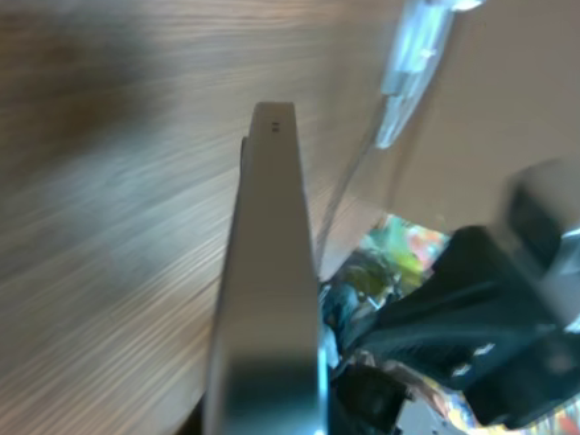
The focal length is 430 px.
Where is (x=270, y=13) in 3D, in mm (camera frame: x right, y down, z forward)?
(-11, -106, 225)

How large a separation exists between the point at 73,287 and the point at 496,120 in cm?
78.4

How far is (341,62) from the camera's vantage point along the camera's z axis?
1.114 ft

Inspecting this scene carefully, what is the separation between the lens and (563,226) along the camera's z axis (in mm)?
193

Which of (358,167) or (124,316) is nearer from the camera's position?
(124,316)

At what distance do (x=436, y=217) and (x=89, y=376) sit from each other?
807 mm

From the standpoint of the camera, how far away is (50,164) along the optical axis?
0.480 feet

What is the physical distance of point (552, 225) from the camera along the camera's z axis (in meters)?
0.201

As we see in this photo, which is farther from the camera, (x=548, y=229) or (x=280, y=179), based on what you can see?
(x=548, y=229)

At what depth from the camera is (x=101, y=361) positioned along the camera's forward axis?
0.736 feet

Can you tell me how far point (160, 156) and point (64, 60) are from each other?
6.7 cm

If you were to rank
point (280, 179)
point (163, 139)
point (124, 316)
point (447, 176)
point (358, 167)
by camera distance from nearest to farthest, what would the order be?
point (280, 179) < point (163, 139) < point (124, 316) < point (358, 167) < point (447, 176)

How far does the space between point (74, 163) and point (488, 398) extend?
0.760 feet

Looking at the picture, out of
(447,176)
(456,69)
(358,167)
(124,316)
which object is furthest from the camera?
(447,176)

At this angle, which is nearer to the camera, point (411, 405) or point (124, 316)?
point (124, 316)

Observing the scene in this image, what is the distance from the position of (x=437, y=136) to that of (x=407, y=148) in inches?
3.19

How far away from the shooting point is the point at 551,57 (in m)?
0.704

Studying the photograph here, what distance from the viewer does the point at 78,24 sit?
134 millimetres

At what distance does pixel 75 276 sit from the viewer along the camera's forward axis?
0.591 ft

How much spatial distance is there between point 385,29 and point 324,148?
0.406 feet

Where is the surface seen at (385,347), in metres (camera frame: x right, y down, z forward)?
(0.046, 0.063, 0.209)

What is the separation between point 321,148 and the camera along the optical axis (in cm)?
38.7

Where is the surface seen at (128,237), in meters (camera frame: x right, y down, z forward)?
(-0.077, 0.009, 0.200)
